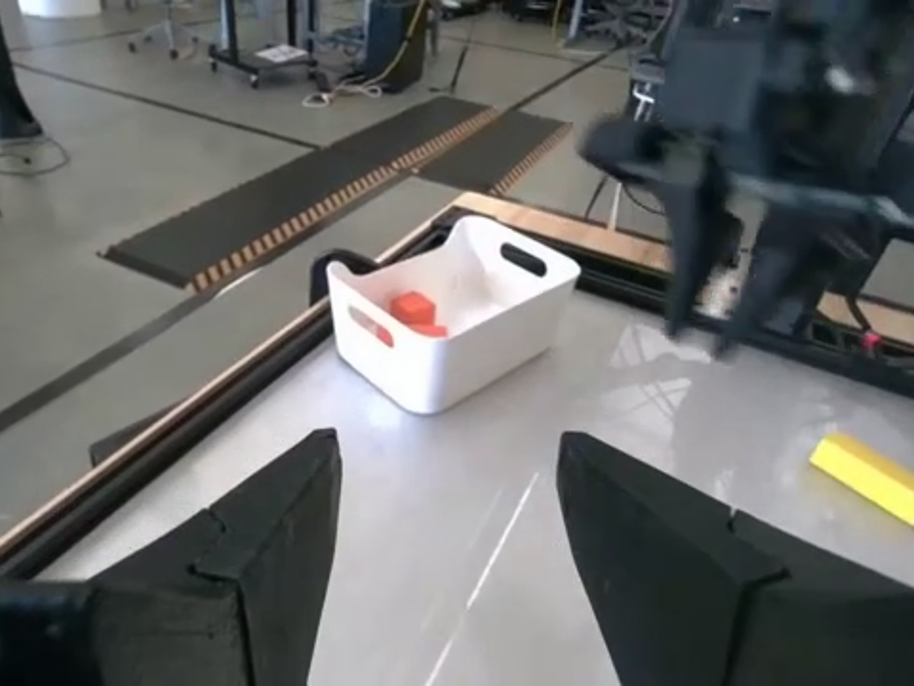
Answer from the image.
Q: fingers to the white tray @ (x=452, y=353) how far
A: Looks like 357 mm.
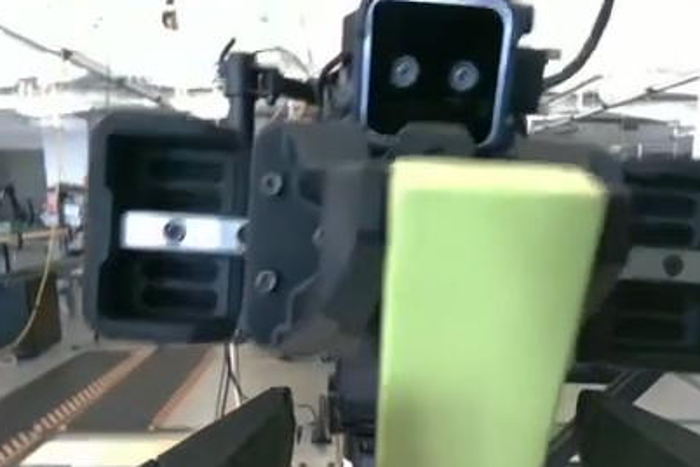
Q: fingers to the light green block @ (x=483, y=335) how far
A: Looks like 29 mm.
